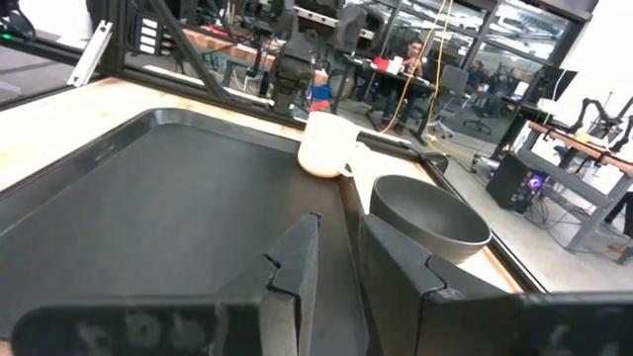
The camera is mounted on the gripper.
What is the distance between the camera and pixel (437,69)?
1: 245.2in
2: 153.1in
2
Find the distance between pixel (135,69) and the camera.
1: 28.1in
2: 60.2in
1
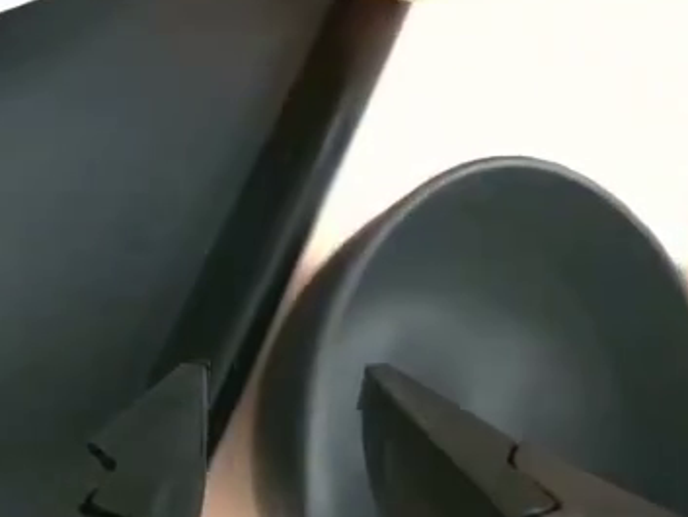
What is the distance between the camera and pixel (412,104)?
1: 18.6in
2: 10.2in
2
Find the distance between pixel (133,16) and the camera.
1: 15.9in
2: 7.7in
2
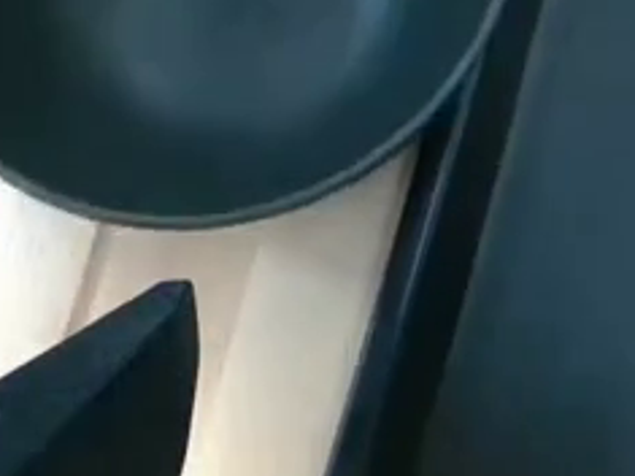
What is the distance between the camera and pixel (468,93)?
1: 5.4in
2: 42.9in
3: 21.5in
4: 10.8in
4
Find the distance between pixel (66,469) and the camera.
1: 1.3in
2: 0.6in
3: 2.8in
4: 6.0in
3
